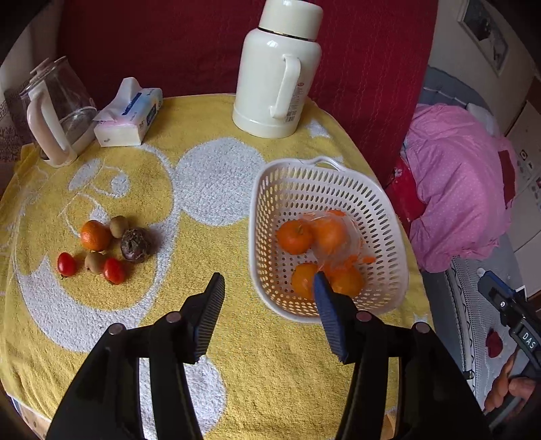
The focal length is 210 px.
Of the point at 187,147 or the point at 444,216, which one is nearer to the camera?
the point at 187,147

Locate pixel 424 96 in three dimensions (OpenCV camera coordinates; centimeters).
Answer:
(100.8, -81.9, 87.0)

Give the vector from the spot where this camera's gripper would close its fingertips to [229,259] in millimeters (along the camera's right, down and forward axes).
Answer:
(-42, 5, 94)

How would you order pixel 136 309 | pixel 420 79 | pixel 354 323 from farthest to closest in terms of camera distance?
pixel 420 79 → pixel 136 309 → pixel 354 323

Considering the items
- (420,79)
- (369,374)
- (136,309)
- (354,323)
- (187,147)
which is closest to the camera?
(369,374)

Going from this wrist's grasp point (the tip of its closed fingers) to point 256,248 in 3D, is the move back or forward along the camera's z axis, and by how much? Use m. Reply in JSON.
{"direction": "forward", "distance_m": 0.043}

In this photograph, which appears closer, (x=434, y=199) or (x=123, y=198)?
(x=123, y=198)

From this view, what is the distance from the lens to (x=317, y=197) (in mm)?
258

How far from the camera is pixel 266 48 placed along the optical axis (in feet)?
0.68

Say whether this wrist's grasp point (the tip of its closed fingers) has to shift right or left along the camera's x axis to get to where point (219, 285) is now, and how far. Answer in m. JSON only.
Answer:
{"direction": "left", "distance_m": 0.027}

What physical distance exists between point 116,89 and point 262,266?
35.42 inches

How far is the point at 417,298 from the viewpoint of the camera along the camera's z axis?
0.25 metres

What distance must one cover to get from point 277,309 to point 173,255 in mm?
136

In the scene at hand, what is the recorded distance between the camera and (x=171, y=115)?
0.33m

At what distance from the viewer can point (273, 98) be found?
0.27 metres

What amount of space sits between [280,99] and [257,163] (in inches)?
3.95

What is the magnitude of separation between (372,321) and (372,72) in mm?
1004

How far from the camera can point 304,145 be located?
0.35 m

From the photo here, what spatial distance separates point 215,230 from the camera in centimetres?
23.8

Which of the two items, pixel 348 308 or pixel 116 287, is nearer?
pixel 348 308

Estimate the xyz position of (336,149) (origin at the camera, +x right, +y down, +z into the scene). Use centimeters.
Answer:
(12.7, -13.8, 35.8)

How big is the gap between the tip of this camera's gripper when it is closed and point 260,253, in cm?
7.2

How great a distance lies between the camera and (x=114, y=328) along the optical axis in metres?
0.06

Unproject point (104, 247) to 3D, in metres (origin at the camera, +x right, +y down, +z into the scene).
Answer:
(-0.190, 0.028, 0.185)

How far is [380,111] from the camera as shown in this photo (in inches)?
30.98

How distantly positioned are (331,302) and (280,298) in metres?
0.12

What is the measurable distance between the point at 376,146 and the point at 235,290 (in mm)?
1047
